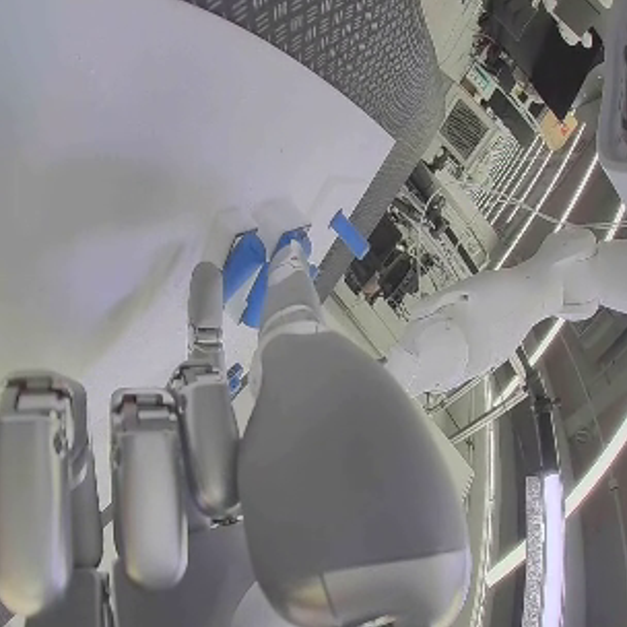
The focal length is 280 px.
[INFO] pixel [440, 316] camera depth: 0.376 meters.
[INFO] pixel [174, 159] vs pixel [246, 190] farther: Pixel [246, 190].
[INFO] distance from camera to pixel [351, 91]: 0.158 meters.
